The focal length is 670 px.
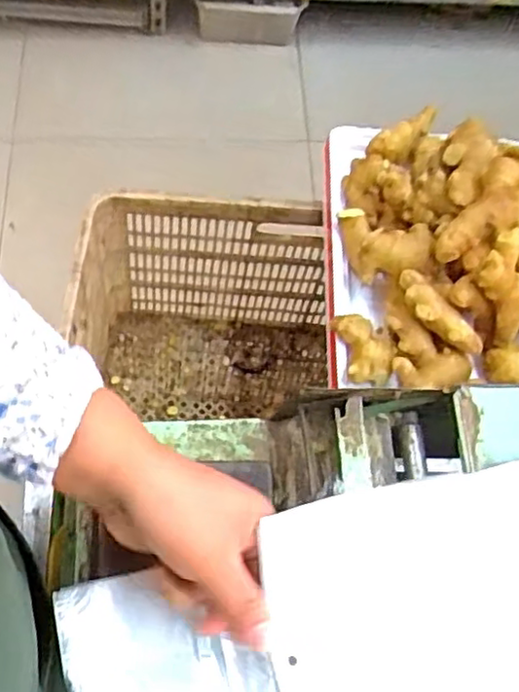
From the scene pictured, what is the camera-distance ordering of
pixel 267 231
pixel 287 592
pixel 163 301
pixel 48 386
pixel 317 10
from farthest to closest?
pixel 317 10
pixel 163 301
pixel 267 231
pixel 287 592
pixel 48 386

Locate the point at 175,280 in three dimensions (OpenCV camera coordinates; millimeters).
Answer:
(-142, -105, 1122)

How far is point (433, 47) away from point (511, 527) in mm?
1809

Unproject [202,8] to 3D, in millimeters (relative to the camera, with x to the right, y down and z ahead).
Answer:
(-162, -875, 1879)

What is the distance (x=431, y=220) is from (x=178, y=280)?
426mm

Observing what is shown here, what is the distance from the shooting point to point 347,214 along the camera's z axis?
87.6 centimetres

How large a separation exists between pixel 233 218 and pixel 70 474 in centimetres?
67.7

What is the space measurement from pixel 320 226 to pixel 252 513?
0.676 m

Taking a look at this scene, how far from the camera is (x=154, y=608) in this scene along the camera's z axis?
0.413 m

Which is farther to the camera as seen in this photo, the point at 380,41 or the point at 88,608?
the point at 380,41

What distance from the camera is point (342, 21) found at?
1926 millimetres

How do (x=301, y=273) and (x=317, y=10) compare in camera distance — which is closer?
(x=301, y=273)

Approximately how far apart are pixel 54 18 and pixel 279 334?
1.318 metres

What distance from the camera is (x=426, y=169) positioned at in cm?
90.8

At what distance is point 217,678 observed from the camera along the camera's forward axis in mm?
400

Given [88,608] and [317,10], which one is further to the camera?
[317,10]

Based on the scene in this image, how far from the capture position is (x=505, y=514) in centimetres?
43.5

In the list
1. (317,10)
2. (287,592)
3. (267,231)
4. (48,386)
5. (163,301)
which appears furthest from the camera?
(317,10)

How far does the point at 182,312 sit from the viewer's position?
1.204 m

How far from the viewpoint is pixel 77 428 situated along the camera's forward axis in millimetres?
342

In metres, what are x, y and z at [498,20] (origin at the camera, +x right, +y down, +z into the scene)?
(0.596, -0.816, 1.922)

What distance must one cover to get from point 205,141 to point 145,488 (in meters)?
1.594

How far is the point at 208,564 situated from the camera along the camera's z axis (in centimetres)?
34.9
